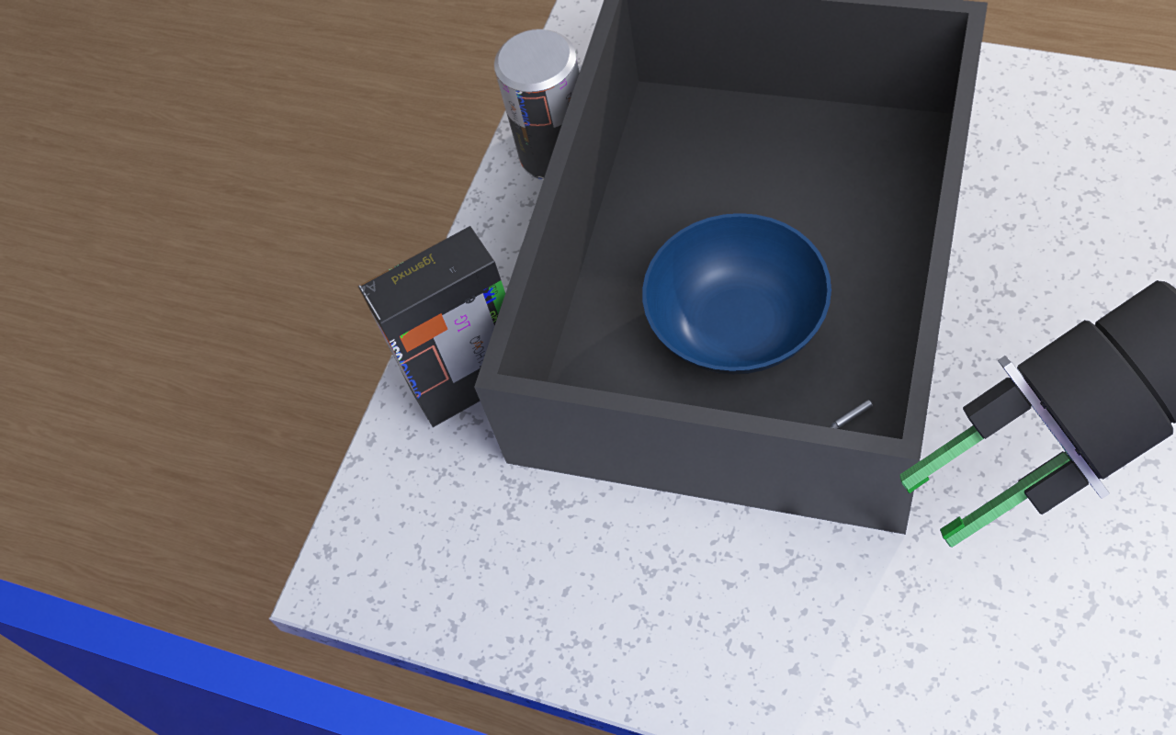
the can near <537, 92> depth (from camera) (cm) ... 103.5
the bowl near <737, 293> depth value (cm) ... 104.6
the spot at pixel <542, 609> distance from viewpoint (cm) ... 94.1
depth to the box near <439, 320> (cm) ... 92.8
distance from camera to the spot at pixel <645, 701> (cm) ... 89.8
